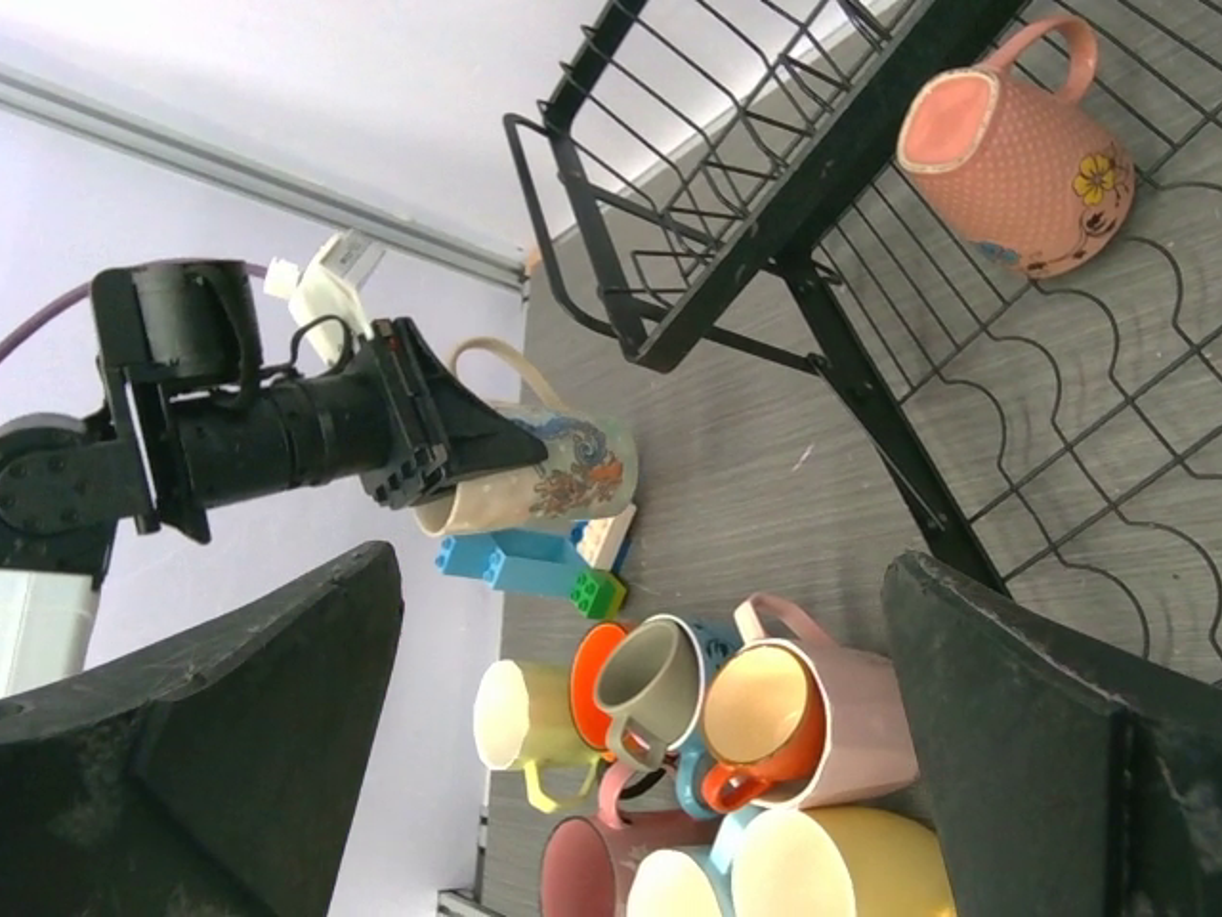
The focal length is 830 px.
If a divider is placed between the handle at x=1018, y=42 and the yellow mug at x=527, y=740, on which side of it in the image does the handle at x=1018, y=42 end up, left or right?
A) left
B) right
B) right
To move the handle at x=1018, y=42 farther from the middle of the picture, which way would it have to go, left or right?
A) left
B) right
B) right
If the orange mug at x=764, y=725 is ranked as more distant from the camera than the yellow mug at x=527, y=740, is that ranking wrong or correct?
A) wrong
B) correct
A) wrong
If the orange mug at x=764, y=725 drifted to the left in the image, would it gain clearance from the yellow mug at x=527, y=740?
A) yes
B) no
B) no
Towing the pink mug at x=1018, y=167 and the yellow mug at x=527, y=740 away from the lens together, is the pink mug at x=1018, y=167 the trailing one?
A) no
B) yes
B) yes
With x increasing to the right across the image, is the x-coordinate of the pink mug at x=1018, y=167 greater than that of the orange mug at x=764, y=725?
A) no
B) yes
B) yes
